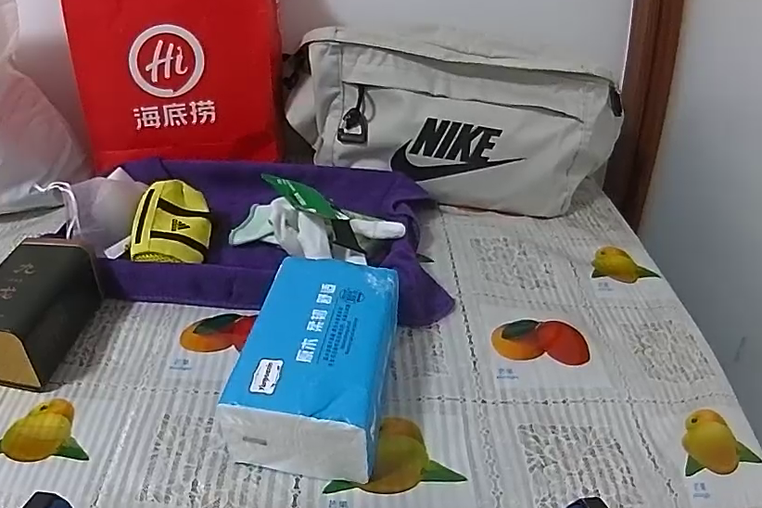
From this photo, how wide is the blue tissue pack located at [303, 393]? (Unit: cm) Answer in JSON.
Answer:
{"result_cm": 9.0}
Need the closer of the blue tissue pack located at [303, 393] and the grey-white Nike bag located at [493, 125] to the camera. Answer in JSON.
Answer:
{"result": "blue tissue pack"}
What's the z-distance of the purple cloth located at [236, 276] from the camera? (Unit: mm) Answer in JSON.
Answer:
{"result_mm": 455}
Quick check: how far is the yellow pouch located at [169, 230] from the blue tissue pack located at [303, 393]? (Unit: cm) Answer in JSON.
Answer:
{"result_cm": 25.1}
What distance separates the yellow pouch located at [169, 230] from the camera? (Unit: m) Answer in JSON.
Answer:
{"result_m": 0.499}
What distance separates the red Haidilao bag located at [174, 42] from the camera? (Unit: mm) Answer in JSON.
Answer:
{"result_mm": 541}
